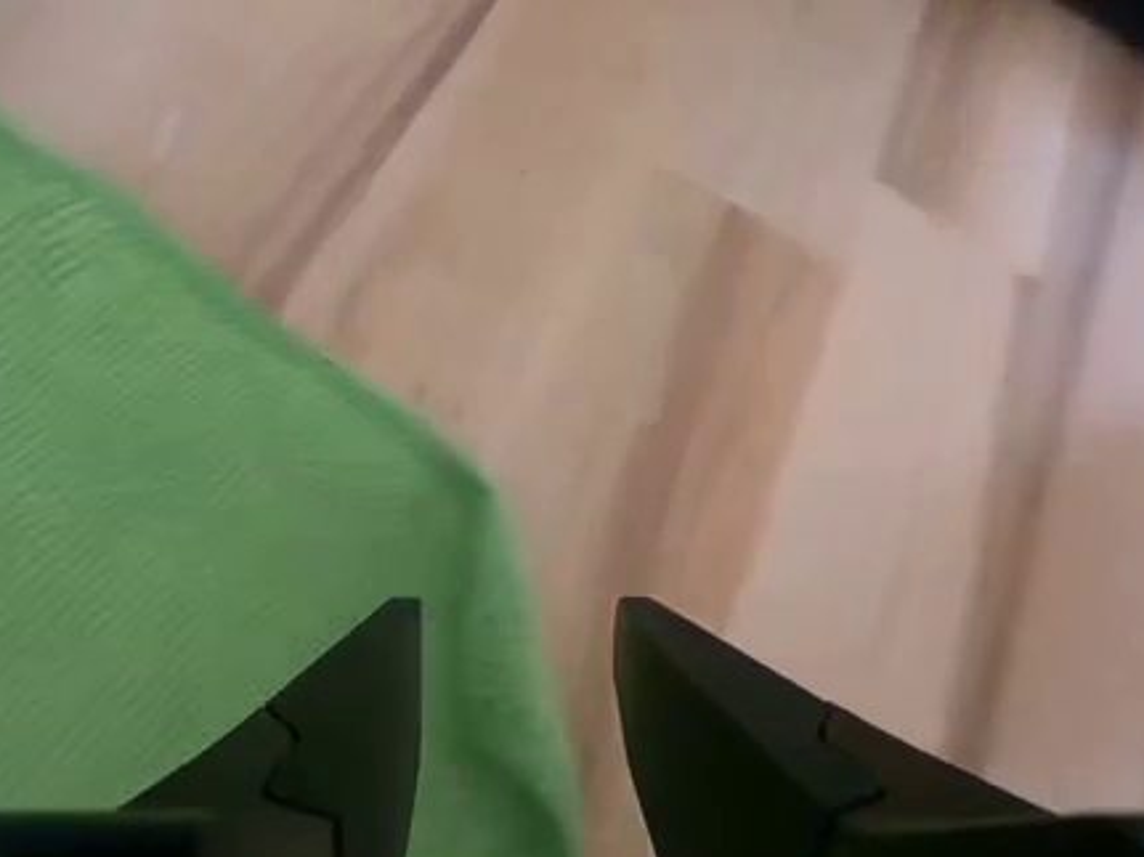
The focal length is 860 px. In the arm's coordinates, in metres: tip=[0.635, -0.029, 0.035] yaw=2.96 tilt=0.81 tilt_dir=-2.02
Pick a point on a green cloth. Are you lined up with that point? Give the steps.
Green cloth: at (17, 505)
Where the gripper would land, going straight down: (473, 670)
Offset right in the image ~ -0.070 m
Offset up in the image ~ 0.021 m
Image right, in the arm's axes = (cos(yaw), sin(yaw)) = (cos(2.96), sin(2.96)) = (-0.984, 0.181)
Image up, in the arm's axes = (-sin(yaw), cos(yaw)) = (-0.181, -0.984)
Move = offset right * image right + offset up * image up = -0.070 * (-0.984, 0.181) + 0.021 * (-0.181, -0.984) = (0.065, -0.033) m
New position = tip + move = (0.635, -0.029) + (0.065, -0.033) = (0.700, -0.062) m
Distance to move = sqrt(0.065**2 + (-0.033)**2) = 0.073 m
Lined up (within 0.02 m)? 0.073 >= 0.02, so no
